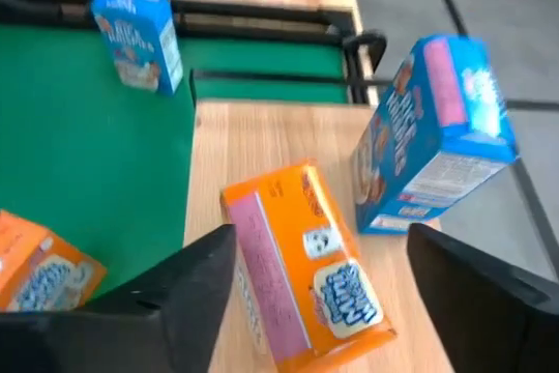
Along the approach axis only, how far from the fingertips to the blue cereal box near (437, 144)? Reply in plain English.
Answer: About 6 cm.
Which side of the fingers is the orange box near (32, 274) on, and how far over? Reply in plain English.
Answer: 21 cm left, roughly.
How far away does the orange box near (32, 274) sit from the point where this was shot? Reply in plain English.
Answer: Approximately 25 cm.
how much do we shift the wrist sideways to center the fingers on the blue cereal box near (437, 144)
Reply in plain English.
Answer: Roughly 5 cm right for the blue cereal box near (437, 144).
Vertical misalignment, gripper frame, to the orange box near (32, 274): how much and which way? Reply in plain English.
Answer: Roughly 10 cm down.
